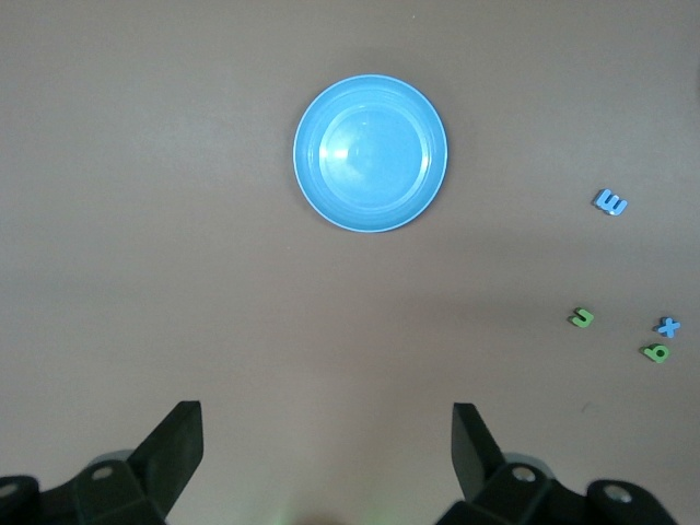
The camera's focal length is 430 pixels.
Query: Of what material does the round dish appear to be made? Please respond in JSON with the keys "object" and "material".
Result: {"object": "round dish", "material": "plastic"}
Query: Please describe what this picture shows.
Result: The picture shows a blue plate and four small blue and green pieces, shaped like letters or symbols, on a plain greyish surface, with dark gripper fingers visible along the bottom edge.
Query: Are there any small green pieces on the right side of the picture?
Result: Yes, there are small green pieces on the right side of the picture.
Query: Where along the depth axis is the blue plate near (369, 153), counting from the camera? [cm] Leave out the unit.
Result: 56.7
